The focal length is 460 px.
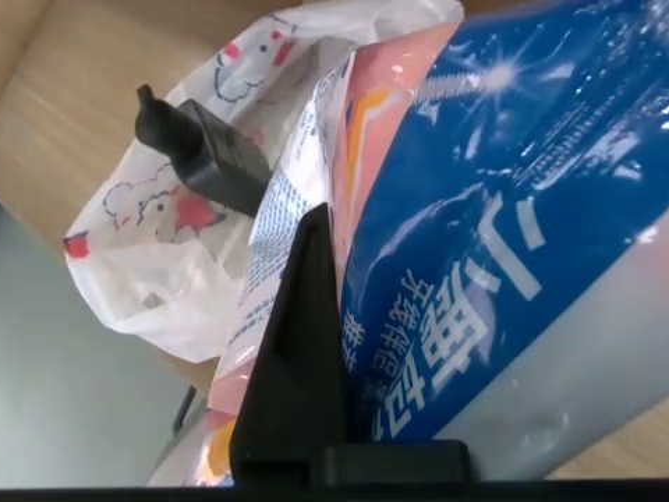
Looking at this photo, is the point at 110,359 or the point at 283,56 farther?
the point at 110,359

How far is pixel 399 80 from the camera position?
0.237ft

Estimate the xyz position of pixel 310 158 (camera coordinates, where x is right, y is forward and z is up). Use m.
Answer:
(-0.006, 0.117, 0.024)

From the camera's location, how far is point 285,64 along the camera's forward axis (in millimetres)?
384

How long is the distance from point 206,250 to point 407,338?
1.150ft

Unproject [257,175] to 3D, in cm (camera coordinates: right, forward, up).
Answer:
(-6.2, 36.1, 6.1)

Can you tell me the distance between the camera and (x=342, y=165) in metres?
0.084

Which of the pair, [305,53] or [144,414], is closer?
[305,53]

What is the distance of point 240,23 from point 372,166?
44.1 cm

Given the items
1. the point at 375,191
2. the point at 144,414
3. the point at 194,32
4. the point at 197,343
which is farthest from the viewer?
the point at 144,414

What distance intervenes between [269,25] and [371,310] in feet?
1.128

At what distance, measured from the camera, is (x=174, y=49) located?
0.469 m

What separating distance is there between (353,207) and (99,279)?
318 mm

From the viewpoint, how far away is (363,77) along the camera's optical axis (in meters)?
0.079

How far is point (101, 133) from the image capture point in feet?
1.582

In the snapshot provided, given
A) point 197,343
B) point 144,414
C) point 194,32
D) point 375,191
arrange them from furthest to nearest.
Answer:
1. point 144,414
2. point 194,32
3. point 197,343
4. point 375,191

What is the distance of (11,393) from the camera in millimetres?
1401

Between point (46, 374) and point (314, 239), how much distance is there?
1615 millimetres

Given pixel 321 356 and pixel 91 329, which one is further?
pixel 91 329

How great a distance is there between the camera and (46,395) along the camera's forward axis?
53.73 inches

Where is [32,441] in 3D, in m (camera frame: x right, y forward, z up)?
(-0.922, 1.338, -0.582)

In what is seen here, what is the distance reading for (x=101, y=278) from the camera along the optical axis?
0.340 metres
